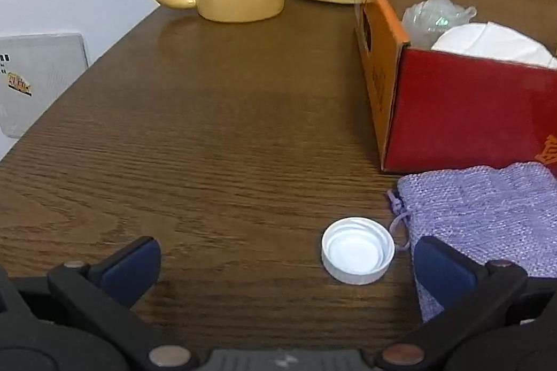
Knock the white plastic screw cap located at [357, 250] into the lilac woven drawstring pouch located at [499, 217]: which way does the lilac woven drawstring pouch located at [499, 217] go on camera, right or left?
Right
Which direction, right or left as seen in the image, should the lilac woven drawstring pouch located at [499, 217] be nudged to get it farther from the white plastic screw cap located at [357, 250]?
Right
